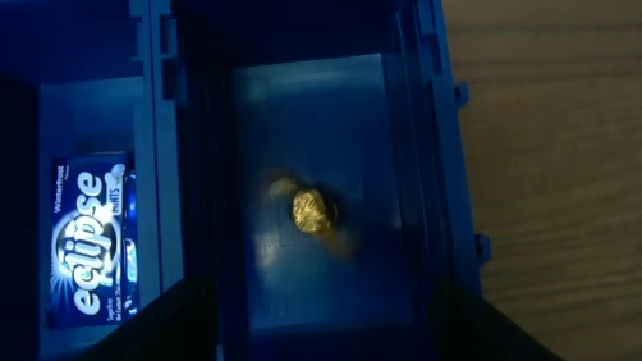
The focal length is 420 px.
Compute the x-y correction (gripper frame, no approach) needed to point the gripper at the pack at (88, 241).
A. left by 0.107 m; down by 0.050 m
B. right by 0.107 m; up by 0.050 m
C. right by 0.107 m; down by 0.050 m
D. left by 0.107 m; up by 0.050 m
A
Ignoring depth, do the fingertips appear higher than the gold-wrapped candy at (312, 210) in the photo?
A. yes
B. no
B
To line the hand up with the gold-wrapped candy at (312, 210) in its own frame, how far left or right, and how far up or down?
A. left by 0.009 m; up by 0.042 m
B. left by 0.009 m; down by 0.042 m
B
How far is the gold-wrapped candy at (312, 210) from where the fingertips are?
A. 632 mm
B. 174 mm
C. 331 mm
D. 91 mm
D
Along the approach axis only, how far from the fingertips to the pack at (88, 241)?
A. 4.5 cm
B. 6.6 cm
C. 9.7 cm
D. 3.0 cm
B
